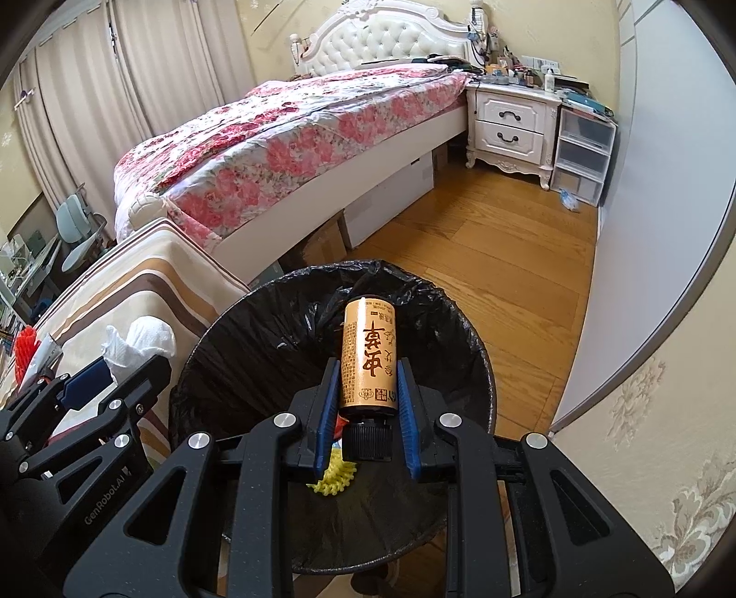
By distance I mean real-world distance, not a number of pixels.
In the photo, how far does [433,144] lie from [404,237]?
52.7cm

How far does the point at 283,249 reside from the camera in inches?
32.96

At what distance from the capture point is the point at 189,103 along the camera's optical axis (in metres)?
1.863

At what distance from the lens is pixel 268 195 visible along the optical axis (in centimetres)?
70.4

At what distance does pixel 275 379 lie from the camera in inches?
11.20

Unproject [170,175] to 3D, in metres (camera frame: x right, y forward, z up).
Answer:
(-0.467, 0.502, 0.286)

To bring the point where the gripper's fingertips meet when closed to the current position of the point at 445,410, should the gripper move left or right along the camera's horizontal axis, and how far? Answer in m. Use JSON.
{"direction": "right", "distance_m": 0.023}

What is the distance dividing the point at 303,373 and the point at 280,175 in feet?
1.995

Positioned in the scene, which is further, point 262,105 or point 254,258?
point 262,105

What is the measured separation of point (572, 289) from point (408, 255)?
65.9 cm

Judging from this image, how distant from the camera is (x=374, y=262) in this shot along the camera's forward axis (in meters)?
0.262

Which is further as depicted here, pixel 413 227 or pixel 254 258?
pixel 413 227

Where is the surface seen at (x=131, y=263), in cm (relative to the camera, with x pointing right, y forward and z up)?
(-28.8, 25.2, 4.0)

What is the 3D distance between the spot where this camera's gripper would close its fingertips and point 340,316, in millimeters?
144

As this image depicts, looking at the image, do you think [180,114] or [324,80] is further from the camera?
[180,114]

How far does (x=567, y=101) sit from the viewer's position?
0.892 m

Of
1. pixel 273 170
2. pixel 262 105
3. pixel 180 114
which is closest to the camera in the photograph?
pixel 273 170

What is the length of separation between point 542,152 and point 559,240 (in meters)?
0.554

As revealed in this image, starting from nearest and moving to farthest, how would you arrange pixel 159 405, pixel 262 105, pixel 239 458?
1. pixel 239 458
2. pixel 159 405
3. pixel 262 105

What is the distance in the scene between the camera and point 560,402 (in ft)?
2.031

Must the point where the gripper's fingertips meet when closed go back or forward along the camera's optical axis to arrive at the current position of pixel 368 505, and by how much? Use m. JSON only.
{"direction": "forward", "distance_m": 0.048}

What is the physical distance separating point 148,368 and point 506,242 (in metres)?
1.215

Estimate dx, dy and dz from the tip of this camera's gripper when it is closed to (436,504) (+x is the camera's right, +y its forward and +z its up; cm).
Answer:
(4.1, 1.1, -9.4)

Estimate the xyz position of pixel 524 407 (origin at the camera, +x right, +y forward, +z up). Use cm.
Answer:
(42.0, 64.4, -29.9)

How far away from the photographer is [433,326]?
9.51 inches

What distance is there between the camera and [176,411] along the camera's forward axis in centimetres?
18.9

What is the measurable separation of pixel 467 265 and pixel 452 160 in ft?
3.289
